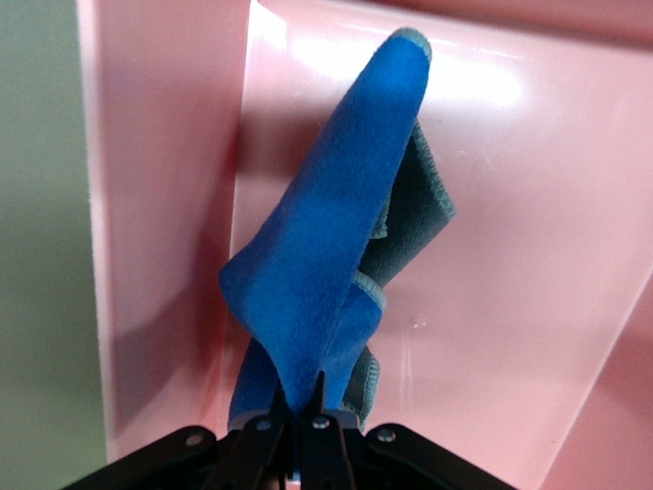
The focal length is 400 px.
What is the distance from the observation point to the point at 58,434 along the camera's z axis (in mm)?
285

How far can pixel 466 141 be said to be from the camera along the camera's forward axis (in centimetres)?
18.7

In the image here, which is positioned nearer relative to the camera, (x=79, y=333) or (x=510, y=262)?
(x=510, y=262)

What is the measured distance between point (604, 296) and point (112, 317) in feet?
0.765

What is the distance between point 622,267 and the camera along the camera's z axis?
0.203 meters

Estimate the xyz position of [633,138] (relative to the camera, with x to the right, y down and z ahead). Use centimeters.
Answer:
(14.0, -5.0, 18.0)

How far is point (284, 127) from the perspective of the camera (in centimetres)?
19.0

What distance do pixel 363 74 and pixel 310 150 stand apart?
0.104 ft

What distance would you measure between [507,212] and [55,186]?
242 millimetres

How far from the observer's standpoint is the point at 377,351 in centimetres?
23.5

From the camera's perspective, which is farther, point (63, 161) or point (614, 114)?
point (63, 161)

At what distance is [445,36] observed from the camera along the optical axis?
17.1cm

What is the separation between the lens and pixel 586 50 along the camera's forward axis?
0.553 ft

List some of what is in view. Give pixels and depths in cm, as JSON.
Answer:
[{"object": "cloth", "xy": [327, 266], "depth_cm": 12.7}]

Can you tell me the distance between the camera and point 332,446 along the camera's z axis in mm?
103

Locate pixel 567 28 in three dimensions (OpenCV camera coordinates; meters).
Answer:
(0.097, -0.089, 0.160)

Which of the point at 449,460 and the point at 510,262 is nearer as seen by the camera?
the point at 449,460

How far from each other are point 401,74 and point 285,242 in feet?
0.218
